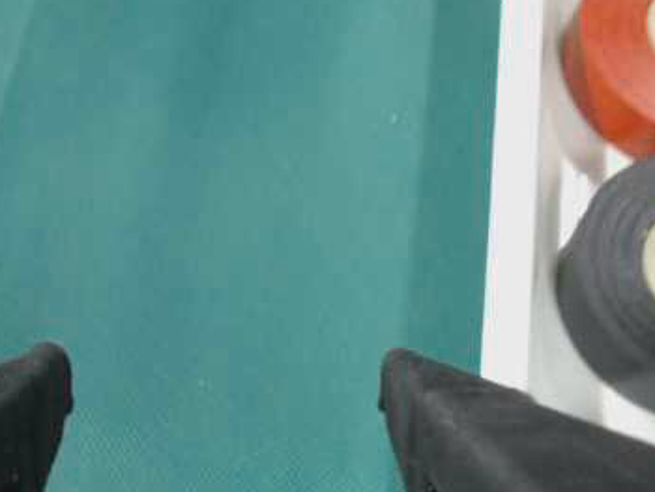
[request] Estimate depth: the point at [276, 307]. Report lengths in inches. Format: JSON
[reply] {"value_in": 12.4}
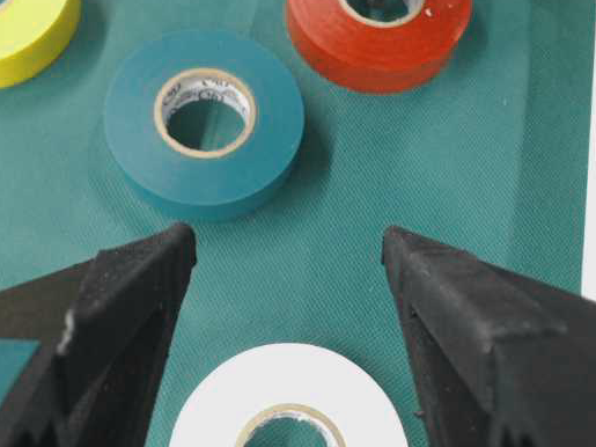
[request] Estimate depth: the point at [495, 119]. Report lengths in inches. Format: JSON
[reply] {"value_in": 11.8}
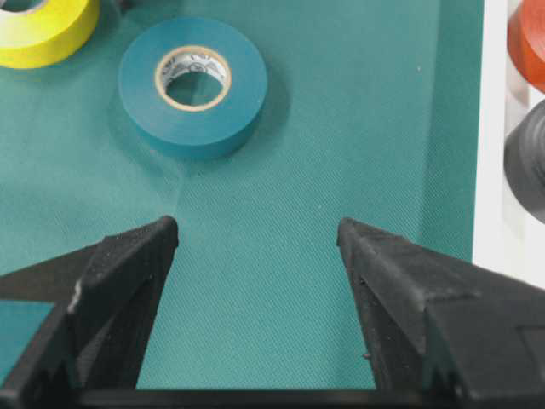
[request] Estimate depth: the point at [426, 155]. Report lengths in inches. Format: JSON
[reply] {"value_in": 11.1}
